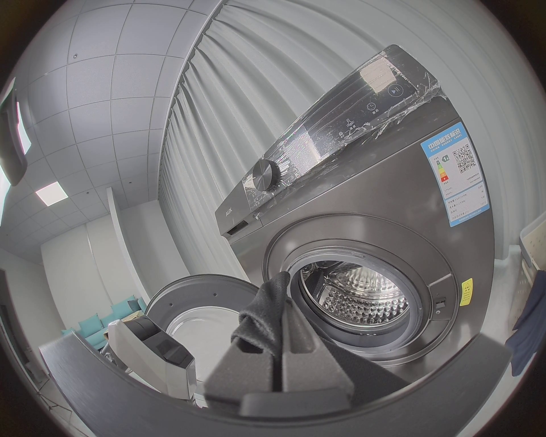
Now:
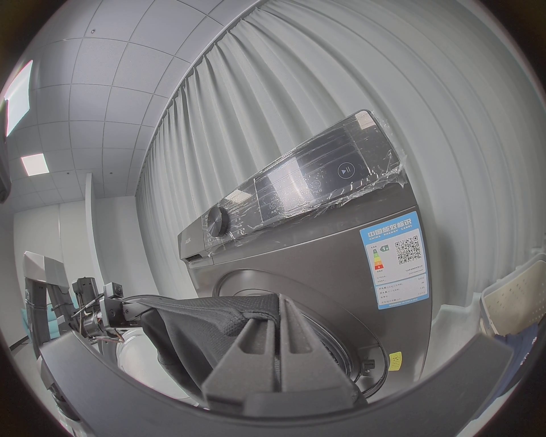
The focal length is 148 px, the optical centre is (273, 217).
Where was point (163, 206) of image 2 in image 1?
[188, 201]
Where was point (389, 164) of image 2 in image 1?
[429, 81]
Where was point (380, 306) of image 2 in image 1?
[451, 223]
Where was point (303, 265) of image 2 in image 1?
[370, 193]
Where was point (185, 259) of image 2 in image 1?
[227, 234]
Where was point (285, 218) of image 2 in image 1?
[346, 145]
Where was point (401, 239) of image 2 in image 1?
[456, 148]
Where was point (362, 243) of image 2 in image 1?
[425, 155]
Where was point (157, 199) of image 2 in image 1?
[181, 196]
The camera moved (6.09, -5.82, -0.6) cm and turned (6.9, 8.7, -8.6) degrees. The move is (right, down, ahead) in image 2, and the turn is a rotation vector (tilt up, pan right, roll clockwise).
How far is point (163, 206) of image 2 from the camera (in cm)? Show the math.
In image 1: (188, 201)
Lens distortion: too large to triangulate
Depth by eye ≈ 174.2 cm
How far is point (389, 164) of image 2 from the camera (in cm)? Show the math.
In image 1: (429, 81)
Lens distortion: too large to triangulate
Depth by eye ≈ 11.7 cm
